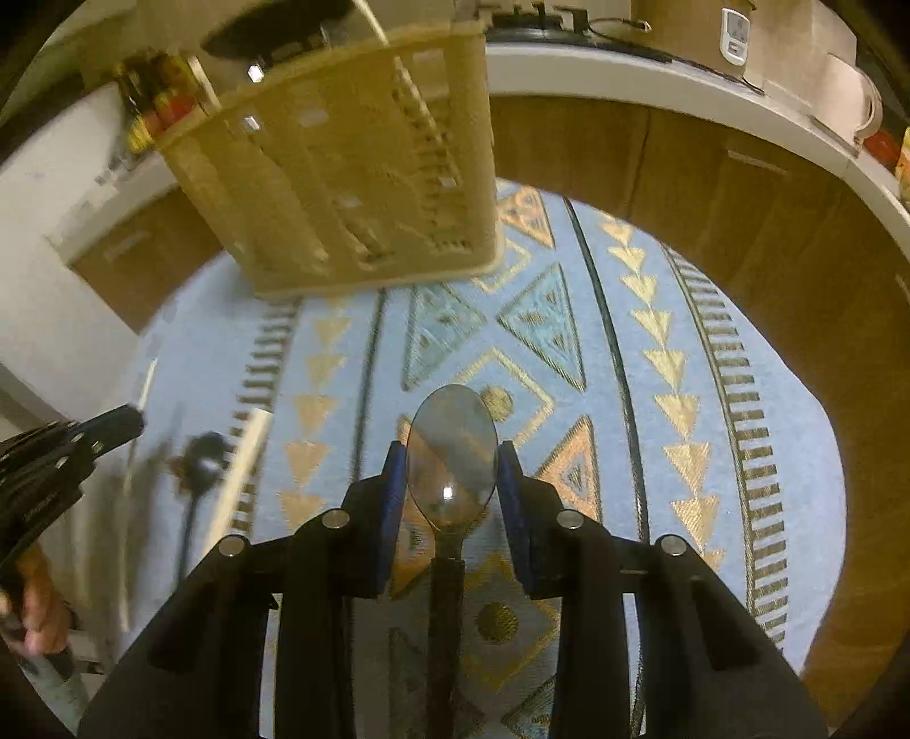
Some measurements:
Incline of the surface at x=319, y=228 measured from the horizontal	90 degrees
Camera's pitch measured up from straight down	31 degrees
